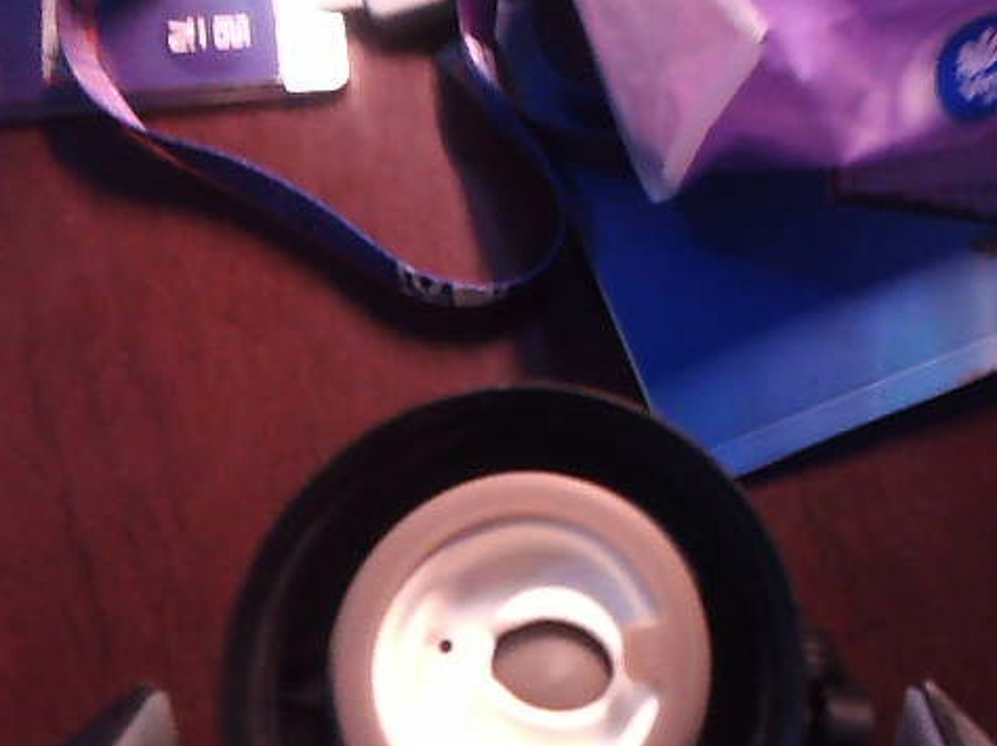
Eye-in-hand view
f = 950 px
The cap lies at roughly 0.105 m from the camera.
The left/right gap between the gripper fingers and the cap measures 0.003 m left.
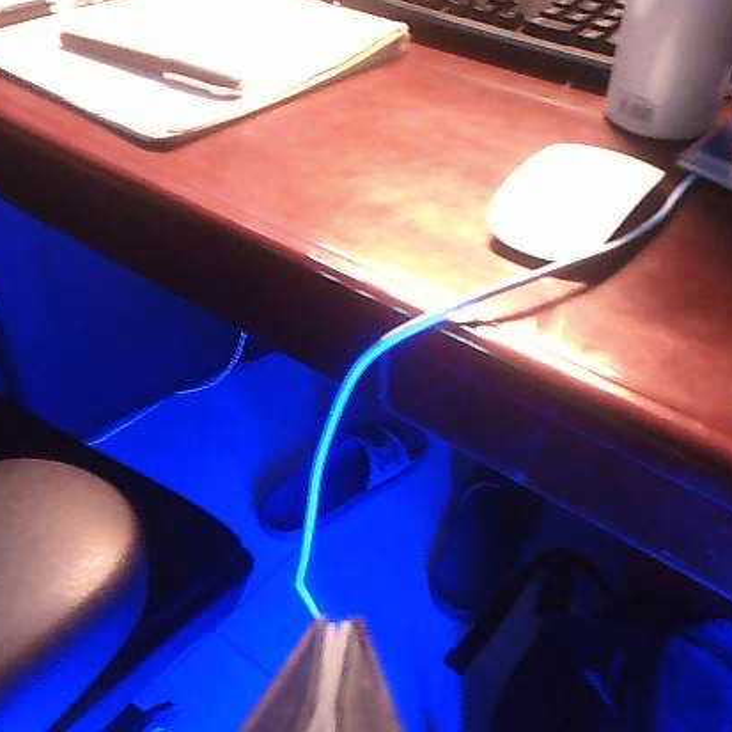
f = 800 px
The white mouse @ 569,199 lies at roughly 0.380 m from the camera.
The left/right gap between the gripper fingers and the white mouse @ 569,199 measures 0.079 m right.
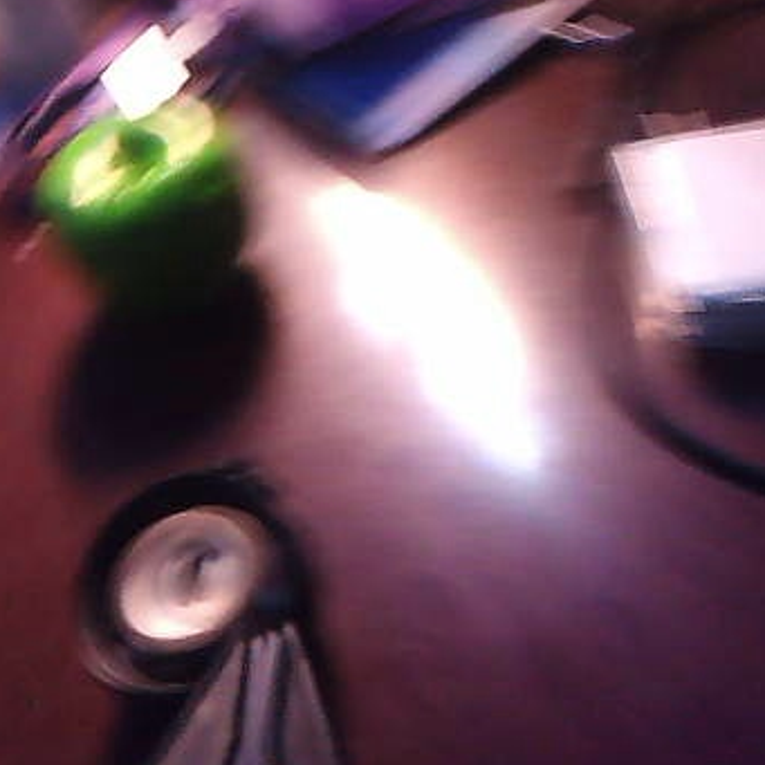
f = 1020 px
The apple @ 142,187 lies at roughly 0.358 m from the camera.
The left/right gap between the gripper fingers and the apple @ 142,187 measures 0.073 m left.
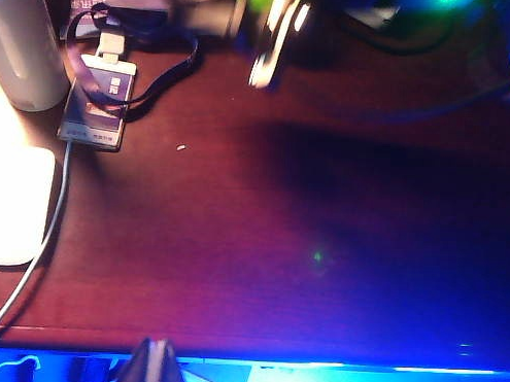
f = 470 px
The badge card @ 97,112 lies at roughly 0.474 m from the camera.
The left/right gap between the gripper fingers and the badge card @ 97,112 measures 0.100 m left.
